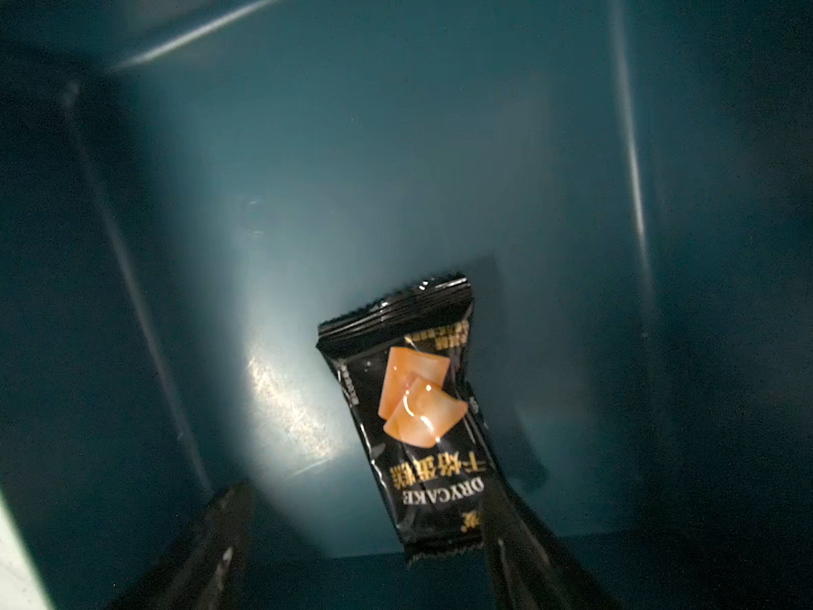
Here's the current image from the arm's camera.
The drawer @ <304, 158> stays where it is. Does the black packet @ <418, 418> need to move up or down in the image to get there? up
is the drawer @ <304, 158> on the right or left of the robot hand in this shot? left
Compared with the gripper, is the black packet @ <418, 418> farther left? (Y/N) N
